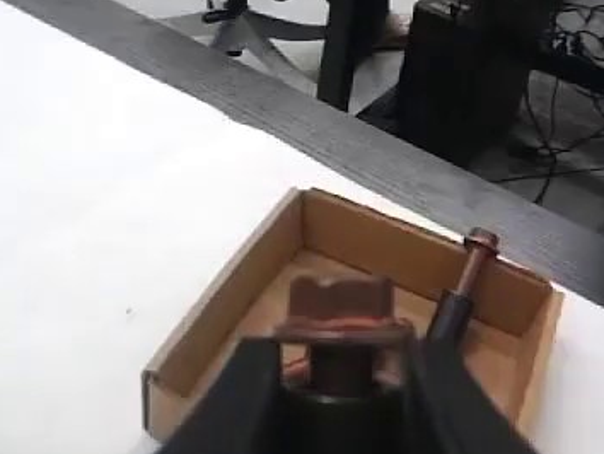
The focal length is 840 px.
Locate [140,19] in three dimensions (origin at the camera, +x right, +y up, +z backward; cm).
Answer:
(-13.2, 17.1, -68.7)

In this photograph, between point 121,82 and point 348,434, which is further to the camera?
point 121,82

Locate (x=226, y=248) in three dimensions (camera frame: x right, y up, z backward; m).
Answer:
(-0.044, -0.012, -0.488)

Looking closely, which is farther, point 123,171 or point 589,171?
point 589,171

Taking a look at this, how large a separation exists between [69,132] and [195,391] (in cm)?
23.0

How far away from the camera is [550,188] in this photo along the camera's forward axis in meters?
1.869

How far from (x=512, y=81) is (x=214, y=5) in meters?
0.796

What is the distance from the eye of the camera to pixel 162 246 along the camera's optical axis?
0.483 meters

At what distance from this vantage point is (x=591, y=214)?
5.953 ft

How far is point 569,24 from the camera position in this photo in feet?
8.897

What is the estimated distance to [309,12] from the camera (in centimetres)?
211.9

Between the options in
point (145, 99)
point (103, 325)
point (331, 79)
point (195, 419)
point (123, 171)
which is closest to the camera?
point (195, 419)

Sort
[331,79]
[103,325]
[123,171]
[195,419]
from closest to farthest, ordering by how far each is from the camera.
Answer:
1. [195,419]
2. [103,325]
3. [123,171]
4. [331,79]

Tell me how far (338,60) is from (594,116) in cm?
90.0

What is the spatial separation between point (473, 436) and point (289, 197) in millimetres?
379

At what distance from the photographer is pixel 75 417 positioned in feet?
1.284

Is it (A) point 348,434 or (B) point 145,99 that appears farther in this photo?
(B) point 145,99

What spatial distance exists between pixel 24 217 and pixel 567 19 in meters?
2.608

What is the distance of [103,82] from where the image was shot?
1.989 ft

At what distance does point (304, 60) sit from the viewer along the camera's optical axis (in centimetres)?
208.1

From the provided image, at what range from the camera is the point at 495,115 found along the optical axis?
6.337 feet

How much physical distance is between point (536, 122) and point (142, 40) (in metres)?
1.601

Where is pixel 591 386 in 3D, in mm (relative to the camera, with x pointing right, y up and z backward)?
(153, -84, -443)
